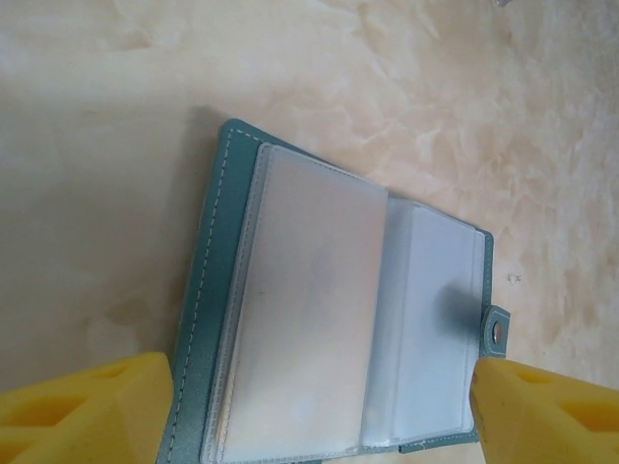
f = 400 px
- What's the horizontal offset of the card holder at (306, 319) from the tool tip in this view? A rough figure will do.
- 5 mm left
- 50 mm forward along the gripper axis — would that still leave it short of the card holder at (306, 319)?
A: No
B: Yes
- A
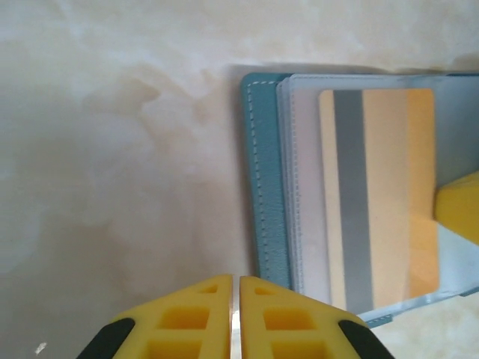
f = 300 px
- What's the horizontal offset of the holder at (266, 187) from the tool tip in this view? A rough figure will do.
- 10 mm right
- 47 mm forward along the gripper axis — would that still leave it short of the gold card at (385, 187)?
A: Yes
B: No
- B
